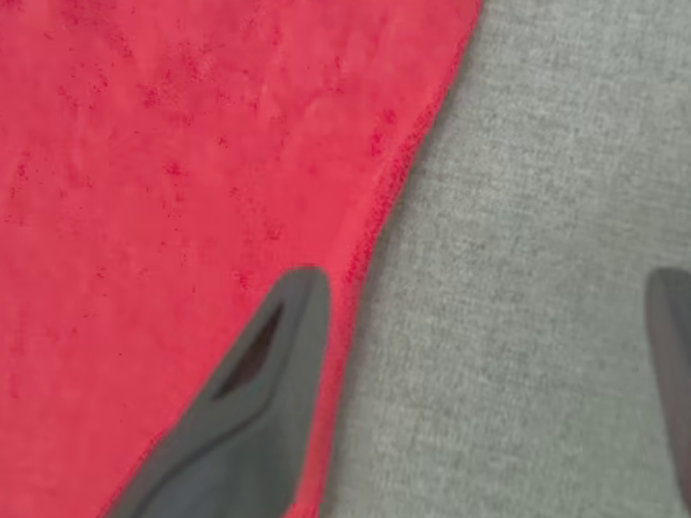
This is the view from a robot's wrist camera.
What's the distance between the surface at (398, 145) and the surface at (680, 69)? Tell me briefly.
Answer: Just about 71 mm.
What's the camera's distance to the surface at (640, 83)? Tell me briefly.
Answer: I'd say 186 mm.
How far off is the surface at (344, 161) from whoever took this picture? Tell me briefly.
Answer: I'd say 198 mm.
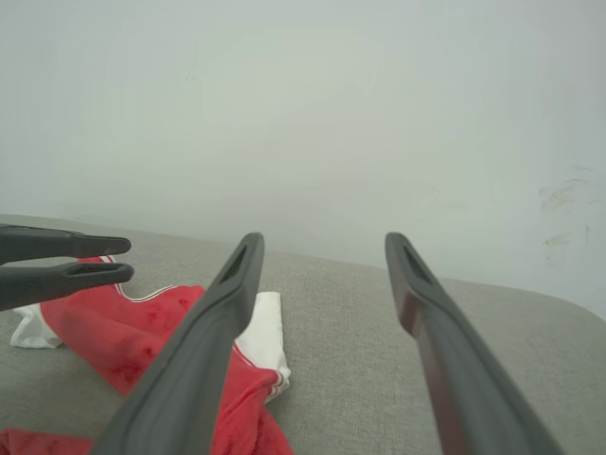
What's the distance between the surface at (479, 368) and the surface at (5, 375)? Tell me briefly.
Answer: Just about 352 mm.
What's the camera's distance to the surface at (339, 115)? Tell me briefly.
Answer: I'd say 577 mm.
How far off is the surface at (479, 368) from whoever took this picture? Tell me briefly.
Answer: I'd say 60 mm.
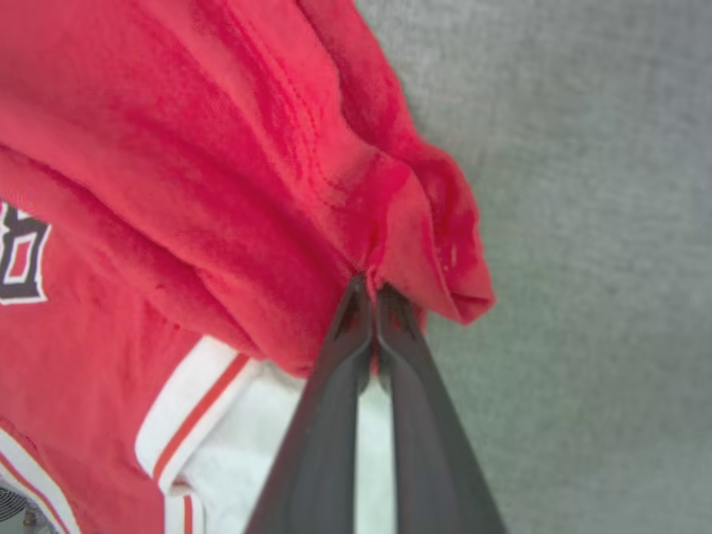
What's the distance between the surface at (619, 275) and the surface at (282, 168)? Tell me briefly.
Answer: Just about 108 mm.
What's the camera's distance to the surface at (525, 340)? Tell me briefly.
Answer: I'd say 116 mm.
How far off is the surface at (282, 168) from whoever took this picture? Tell me briefly.
Answer: I'd say 109 mm.
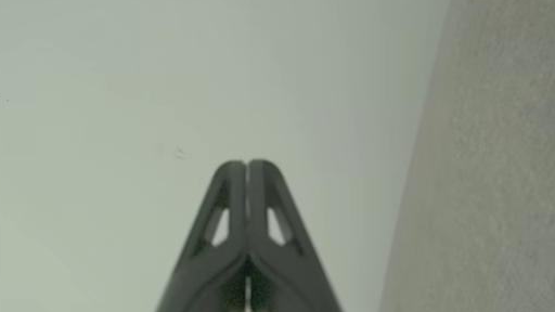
What's the distance between the surface at (494, 4) and the surface at (345, 225)? Tell me briefly.
Answer: Just about 517 mm.
What's the camera's distance to the surface at (384, 128)? Tell me briefly.
Answer: I'd say 691 mm.
How far off is the surface at (382, 68) from whoever took this picture? Tell me briefly.
Answer: I'd say 644 mm.
